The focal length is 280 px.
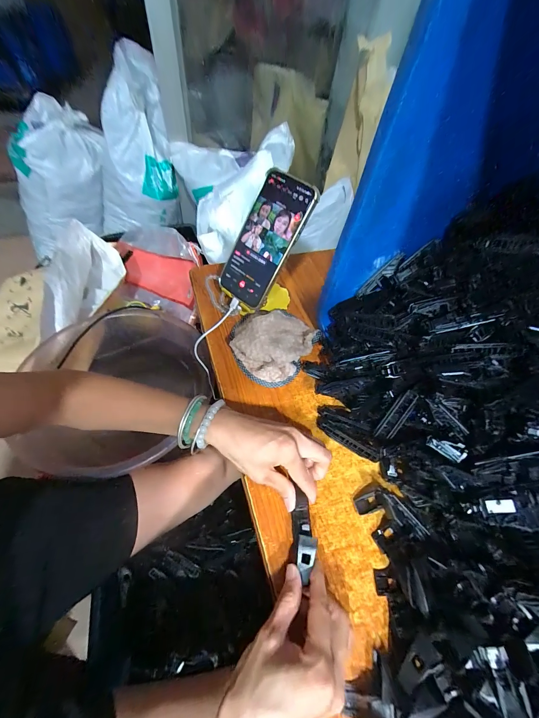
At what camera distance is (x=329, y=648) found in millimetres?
198

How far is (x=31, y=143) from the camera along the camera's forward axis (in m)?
0.903

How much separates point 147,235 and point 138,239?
0.125ft

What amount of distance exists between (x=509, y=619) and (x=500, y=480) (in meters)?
0.105

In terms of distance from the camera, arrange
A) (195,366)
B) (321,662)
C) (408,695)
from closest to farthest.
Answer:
(321,662) < (408,695) < (195,366)

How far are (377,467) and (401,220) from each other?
0.297 meters

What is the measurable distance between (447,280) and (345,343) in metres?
0.151

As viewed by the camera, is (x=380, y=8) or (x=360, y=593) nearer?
(x=360, y=593)

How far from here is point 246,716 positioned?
0.177 meters

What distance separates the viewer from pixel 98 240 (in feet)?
2.530

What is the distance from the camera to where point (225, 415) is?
29.5cm

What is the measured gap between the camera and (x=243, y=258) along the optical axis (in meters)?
0.390

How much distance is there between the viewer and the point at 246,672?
19.3 centimetres

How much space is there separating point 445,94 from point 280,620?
445 mm

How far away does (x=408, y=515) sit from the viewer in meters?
0.283

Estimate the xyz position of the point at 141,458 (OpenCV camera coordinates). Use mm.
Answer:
(-211, 164, 454)

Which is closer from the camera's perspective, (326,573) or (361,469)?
(326,573)

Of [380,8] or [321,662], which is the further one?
[380,8]

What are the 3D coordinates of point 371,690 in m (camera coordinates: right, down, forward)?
(0.083, 0.268, 0.222)

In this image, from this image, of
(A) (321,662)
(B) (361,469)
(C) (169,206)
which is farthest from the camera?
(C) (169,206)

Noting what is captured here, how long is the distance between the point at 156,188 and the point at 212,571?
110.1 cm

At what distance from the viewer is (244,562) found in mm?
570

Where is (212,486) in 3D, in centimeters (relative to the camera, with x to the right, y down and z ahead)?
(-9.8, 22.2, 47.7)
